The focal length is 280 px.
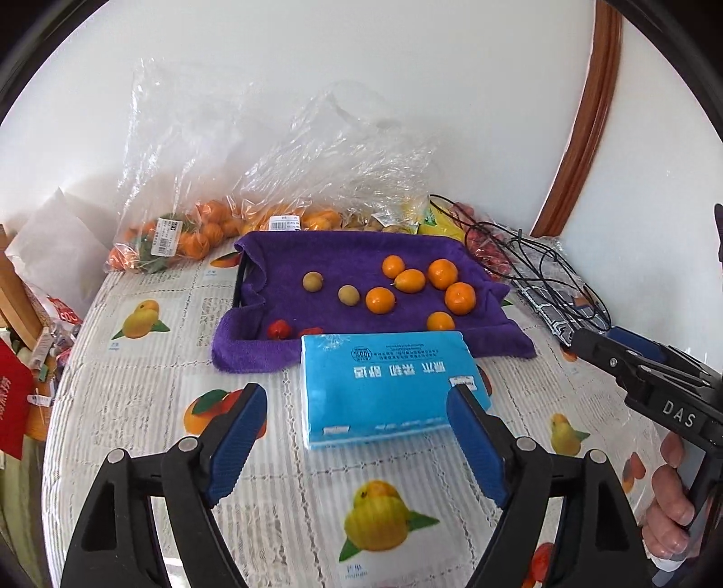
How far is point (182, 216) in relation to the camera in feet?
0.968

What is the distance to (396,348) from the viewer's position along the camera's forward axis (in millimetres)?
233

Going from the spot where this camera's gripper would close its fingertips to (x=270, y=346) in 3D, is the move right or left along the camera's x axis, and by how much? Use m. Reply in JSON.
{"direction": "left", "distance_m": 0.080}

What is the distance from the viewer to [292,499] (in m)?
0.185

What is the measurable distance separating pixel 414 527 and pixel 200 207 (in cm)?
49.7

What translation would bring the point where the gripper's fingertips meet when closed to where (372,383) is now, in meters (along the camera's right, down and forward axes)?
(0.011, 0.018, 0.077)

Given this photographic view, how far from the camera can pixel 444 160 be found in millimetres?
476

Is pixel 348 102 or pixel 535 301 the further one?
pixel 535 301

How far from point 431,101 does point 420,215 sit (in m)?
0.226

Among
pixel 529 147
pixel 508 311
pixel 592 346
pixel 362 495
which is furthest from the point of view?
pixel 529 147

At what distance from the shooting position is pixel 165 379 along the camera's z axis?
0.766ft

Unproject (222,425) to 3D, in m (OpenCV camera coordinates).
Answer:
(-0.045, 0.037, 0.079)

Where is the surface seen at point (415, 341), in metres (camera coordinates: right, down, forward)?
(0.051, 0.024, 0.242)

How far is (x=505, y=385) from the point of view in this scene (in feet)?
0.970

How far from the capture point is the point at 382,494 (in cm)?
19.9

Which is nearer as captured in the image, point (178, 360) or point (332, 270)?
point (178, 360)

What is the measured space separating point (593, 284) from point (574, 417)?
1.431 feet

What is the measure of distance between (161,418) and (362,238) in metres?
0.360

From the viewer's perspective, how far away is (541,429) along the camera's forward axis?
255mm

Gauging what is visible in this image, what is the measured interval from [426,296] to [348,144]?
0.821 ft

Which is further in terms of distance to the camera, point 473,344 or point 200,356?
point 473,344

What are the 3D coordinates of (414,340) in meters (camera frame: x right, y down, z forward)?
(0.050, 0.023, 0.243)

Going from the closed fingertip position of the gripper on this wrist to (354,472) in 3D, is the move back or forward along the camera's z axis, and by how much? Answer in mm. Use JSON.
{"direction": "forward", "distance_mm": 80}

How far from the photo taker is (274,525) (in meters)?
0.165

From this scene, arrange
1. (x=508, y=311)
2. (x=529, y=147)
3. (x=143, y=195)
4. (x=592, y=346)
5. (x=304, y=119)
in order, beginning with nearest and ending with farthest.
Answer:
(x=592, y=346)
(x=143, y=195)
(x=304, y=119)
(x=508, y=311)
(x=529, y=147)

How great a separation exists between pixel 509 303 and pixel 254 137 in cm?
49.2

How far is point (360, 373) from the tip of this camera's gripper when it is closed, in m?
0.081
